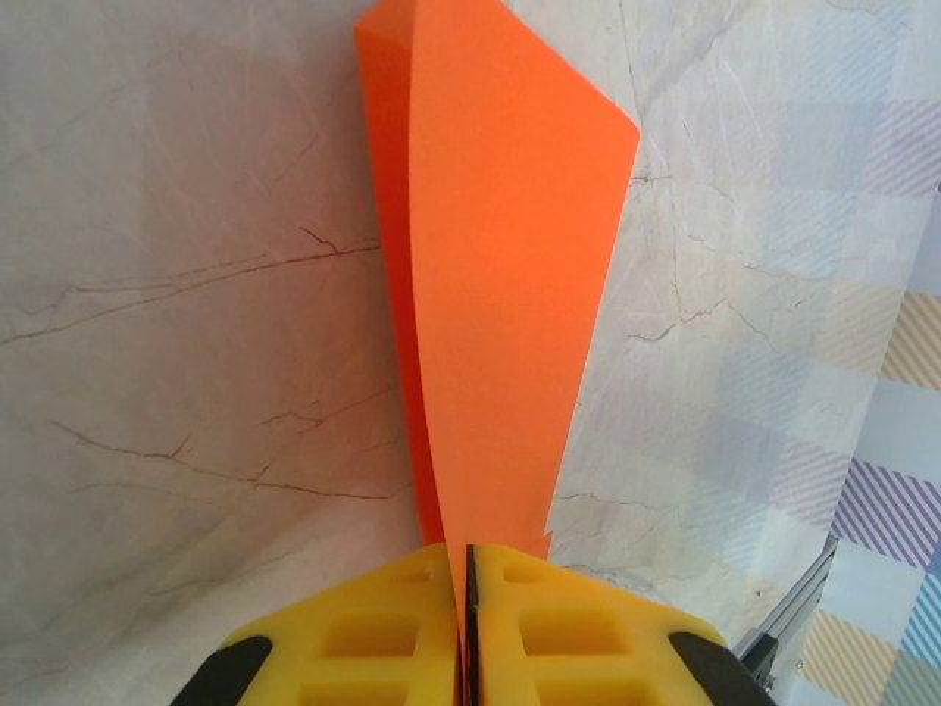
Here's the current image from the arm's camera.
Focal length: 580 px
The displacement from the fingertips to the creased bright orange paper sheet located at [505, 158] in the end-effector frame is 0.01 m right, 0.06 m up and 0.05 m forward.
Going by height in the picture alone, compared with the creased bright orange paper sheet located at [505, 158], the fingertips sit lower.
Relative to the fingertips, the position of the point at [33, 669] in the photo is lower.
